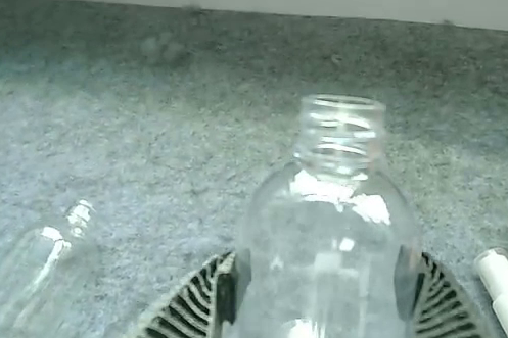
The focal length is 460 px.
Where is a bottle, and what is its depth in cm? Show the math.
Pixel: (328, 256)
Opposite edges: (237, 251), (417, 266)
Size in pixels = sqrt((417 - 237)**2 + (266 - 251)**2) = 181 px
Actual size ~ 5.2 cm
Distance from the camera = focal length * actual size / size in pixels = 460 * 5.2 / 181 = 13.2 cm
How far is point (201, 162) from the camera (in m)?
0.313
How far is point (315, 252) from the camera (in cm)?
12.5
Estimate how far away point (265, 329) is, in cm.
12.8
